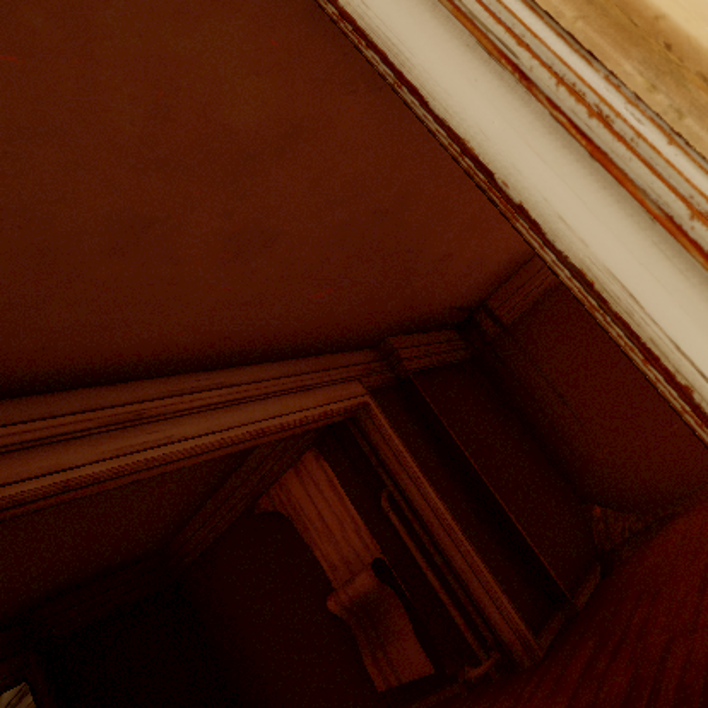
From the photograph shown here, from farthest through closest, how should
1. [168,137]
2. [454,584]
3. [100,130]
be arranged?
[454,584], [168,137], [100,130]

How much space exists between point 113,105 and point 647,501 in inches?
292

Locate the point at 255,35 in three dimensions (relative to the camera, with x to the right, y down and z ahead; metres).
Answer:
(-0.46, -1.51, 2.62)

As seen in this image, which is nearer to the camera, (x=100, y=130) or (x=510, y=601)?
(x=100, y=130)

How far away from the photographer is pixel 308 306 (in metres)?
5.18

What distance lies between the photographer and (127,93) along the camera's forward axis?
2.53 meters

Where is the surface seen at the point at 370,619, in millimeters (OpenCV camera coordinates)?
(221, 3235, 6683)

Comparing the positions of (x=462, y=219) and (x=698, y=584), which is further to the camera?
(x=462, y=219)

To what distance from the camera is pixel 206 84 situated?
2704 mm

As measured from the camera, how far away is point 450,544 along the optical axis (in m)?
5.75

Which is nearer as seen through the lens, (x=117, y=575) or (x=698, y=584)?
(x=698, y=584)

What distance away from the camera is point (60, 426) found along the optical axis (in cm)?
395

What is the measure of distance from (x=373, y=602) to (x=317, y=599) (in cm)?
113

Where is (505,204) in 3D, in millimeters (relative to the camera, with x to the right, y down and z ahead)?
(273, -268, 960)

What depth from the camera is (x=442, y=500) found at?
5.96m

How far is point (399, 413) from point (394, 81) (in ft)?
18.9

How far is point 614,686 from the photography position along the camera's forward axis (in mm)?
3749

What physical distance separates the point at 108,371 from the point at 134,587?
6.13 m

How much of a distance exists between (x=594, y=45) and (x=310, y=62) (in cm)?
248

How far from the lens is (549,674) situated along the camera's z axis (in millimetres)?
4768

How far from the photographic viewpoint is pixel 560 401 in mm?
7654

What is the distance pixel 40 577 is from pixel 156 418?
4.22 metres

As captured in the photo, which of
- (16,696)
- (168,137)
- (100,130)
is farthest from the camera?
(16,696)
